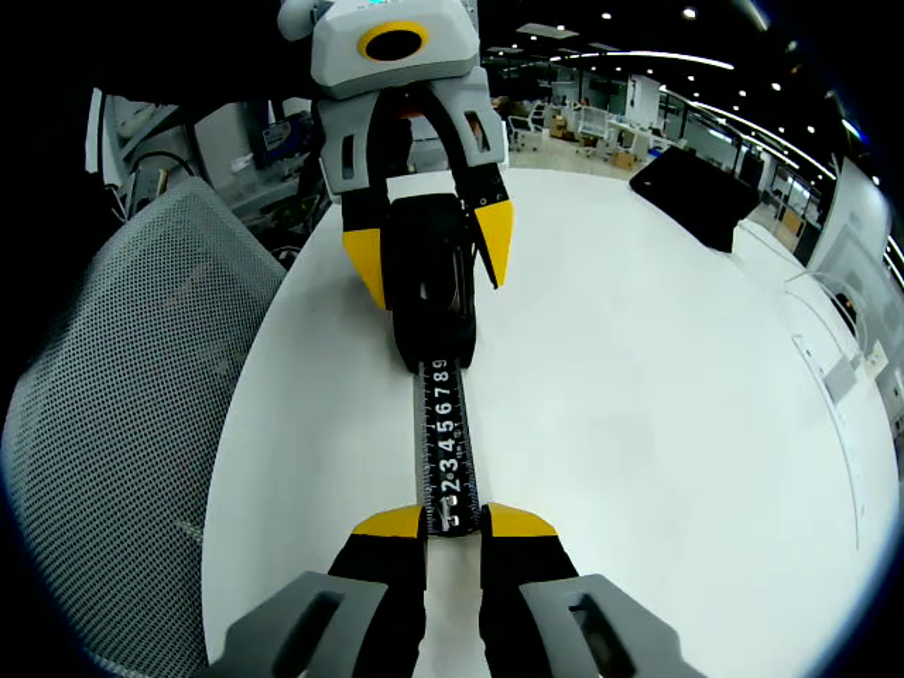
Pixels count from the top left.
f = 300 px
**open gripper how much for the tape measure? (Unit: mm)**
Somewhere near 22 mm.

